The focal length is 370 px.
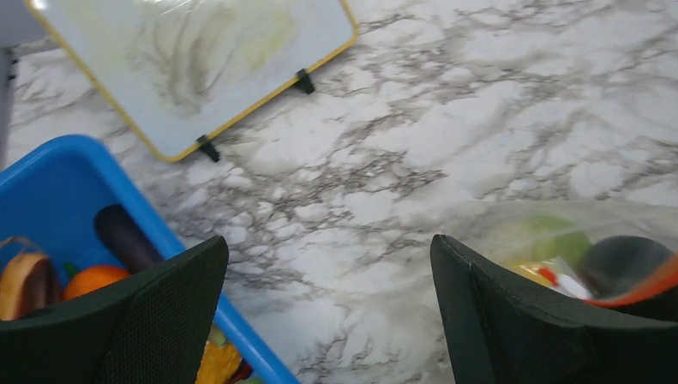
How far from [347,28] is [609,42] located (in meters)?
0.359

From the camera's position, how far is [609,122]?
45.2 centimetres

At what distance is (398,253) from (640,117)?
1.156 ft

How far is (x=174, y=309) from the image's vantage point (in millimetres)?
103

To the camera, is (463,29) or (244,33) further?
(463,29)

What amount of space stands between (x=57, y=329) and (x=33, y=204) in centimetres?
38.3

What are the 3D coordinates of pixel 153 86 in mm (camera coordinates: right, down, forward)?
(-207, -118, 419)

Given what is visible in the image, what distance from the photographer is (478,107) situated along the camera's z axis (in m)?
0.473

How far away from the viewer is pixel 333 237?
16.68 inches

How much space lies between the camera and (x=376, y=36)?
20.74 inches

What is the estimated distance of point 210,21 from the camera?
1.390 ft

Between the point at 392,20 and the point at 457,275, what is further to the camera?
the point at 392,20

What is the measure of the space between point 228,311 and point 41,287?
188mm

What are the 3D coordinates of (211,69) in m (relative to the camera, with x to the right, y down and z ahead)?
(-0.149, -0.142, 0.436)

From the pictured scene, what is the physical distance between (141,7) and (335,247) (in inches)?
13.02

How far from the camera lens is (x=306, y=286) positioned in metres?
0.406

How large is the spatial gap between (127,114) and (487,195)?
0.418 meters

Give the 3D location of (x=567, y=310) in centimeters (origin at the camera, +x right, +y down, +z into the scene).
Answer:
(4.6, 2.4, 7.3)

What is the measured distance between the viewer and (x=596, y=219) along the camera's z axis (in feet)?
1.343

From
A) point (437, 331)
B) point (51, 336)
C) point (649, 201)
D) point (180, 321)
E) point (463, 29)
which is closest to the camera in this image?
point (51, 336)

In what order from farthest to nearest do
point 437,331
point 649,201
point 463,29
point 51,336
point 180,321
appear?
point 463,29 > point 649,201 > point 437,331 > point 180,321 > point 51,336

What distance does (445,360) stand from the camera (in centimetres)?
36.9

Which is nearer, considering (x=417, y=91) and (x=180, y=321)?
(x=180, y=321)
